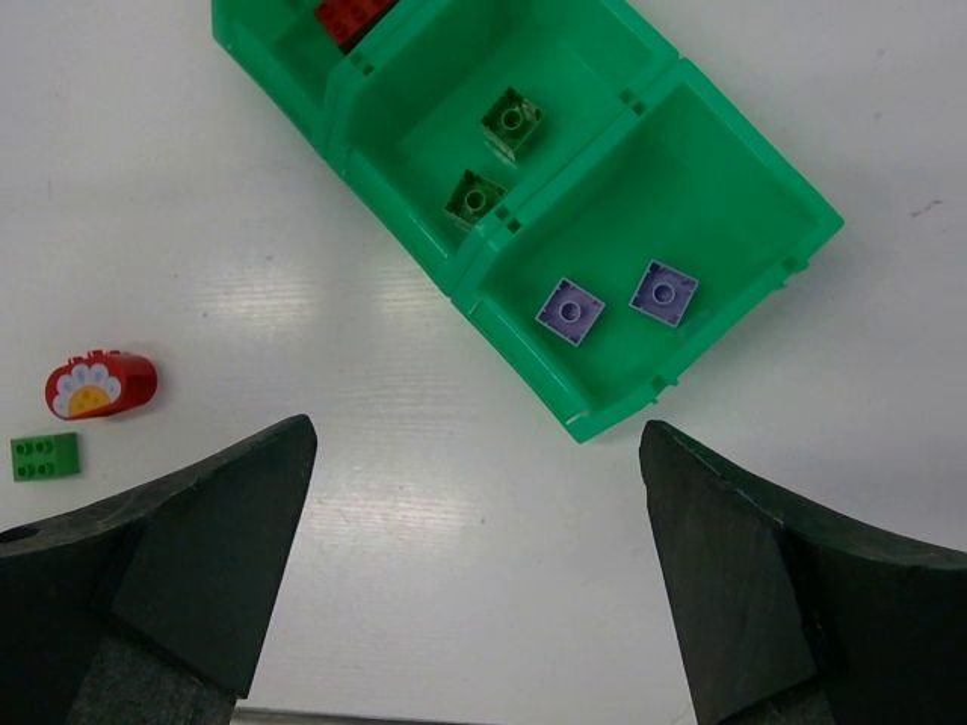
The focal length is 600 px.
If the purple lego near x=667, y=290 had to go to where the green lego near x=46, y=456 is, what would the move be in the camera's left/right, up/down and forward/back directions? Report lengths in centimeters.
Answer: left: 42.8 centimetres, down: 11.2 centimetres, forward: 5.7 centimetres
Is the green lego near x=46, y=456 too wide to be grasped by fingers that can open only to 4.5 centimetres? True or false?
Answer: false
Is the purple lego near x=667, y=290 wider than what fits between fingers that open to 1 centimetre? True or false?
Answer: true
